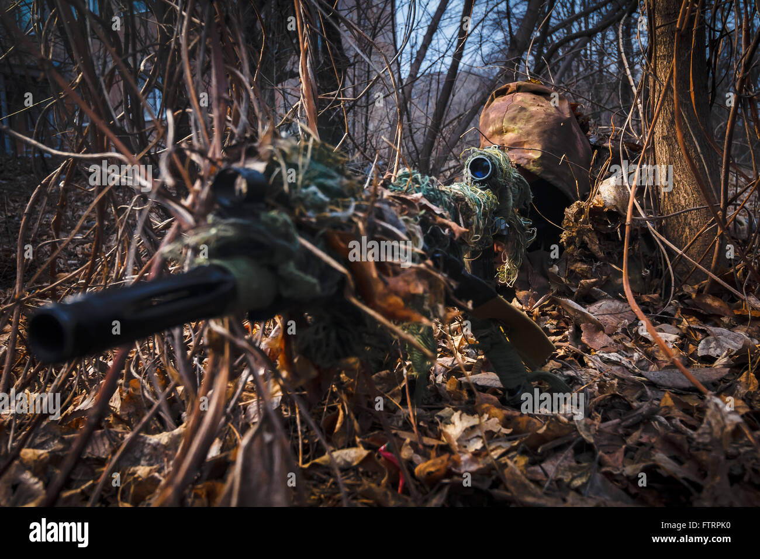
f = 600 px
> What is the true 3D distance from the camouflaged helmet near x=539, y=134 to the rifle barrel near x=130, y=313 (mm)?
It's about 891 mm.
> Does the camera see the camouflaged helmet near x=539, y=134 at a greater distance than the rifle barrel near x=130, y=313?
yes
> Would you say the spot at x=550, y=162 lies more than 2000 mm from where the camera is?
no
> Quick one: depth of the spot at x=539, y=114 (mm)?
The camera is 1118 mm from the spot at x=539, y=114.
